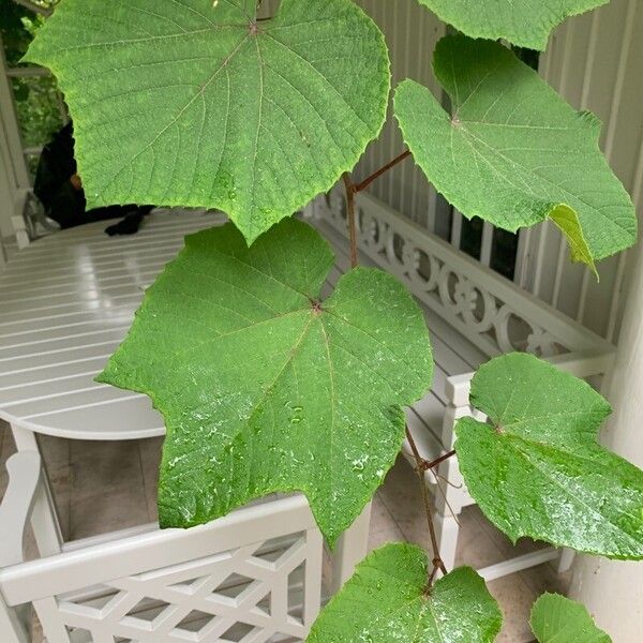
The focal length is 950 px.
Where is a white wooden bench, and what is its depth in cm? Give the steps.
Pixel: (458, 339)
Edges: (364, 194), (564, 564)
Apparent size = sqrt((564 - 364)^2 + (564 - 194)^2) = 421 px
True size: about 118.3 cm
Distance from the camera = focal length * true size / apparent size = 950 * 118.3 / 421 = 266.9 cm
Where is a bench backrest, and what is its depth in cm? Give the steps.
Pixel: (458, 284)
Edges: (318, 198), (612, 350)
Apparent size = sqrt((612 - 318)^2 + (350 - 198)^2) = 331 px
True size: about 96.4 cm
Distance from the camera = focal length * true size / apparent size = 950 * 96.4 / 331 = 276.7 cm
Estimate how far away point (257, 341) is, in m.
1.427
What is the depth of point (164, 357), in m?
1.400
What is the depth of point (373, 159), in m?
3.368
